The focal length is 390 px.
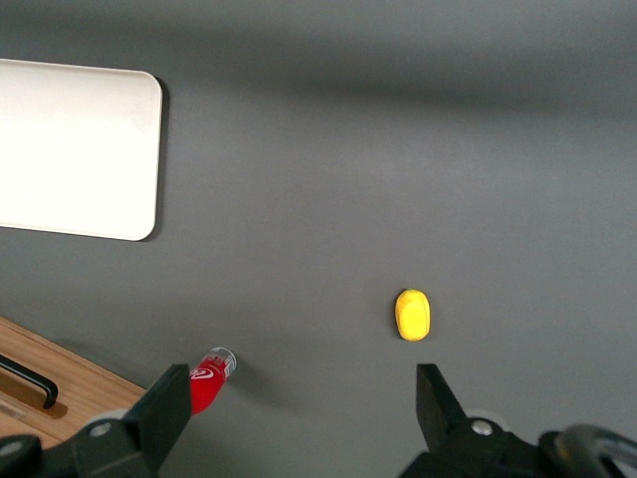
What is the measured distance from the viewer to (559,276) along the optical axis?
1.977 feet

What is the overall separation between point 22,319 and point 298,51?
2.116ft

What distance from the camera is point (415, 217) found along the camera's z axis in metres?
0.60

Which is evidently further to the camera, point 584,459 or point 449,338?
point 449,338

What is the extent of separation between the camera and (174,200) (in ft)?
2.03

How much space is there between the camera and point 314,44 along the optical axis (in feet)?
1.92

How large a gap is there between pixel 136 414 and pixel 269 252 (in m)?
0.52

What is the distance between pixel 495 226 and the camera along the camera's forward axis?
0.60 metres

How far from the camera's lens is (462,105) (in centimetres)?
58.4

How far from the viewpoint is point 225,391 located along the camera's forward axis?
648 mm

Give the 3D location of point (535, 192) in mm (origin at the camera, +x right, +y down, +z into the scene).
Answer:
(330, -73, 592)

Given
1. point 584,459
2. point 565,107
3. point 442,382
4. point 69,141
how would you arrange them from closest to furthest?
point 584,459, point 442,382, point 565,107, point 69,141

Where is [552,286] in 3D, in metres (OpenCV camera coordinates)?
(0.364, 0.075, 0.604)

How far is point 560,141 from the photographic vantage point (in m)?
0.58

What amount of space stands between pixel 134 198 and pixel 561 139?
0.68m

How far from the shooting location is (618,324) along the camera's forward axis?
0.61 m

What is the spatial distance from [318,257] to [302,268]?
0.107ft

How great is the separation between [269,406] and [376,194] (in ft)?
1.30

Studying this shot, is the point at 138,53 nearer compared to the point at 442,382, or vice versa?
the point at 442,382

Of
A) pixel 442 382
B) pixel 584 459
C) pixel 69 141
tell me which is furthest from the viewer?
pixel 69 141

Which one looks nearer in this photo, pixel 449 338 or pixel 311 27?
pixel 311 27

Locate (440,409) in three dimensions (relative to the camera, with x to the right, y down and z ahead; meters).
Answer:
(0.032, 0.047, 0.106)

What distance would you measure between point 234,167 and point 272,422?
1.416 ft
